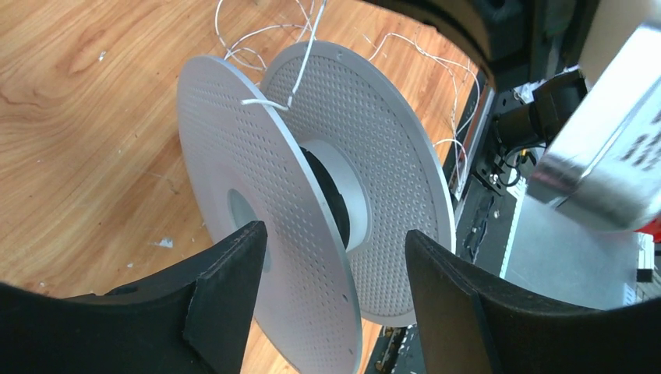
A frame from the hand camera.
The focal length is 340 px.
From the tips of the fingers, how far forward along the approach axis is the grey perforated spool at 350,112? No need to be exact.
Approximately 7 cm
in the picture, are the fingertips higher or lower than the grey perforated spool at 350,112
Lower
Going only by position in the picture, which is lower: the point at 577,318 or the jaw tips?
The point at 577,318
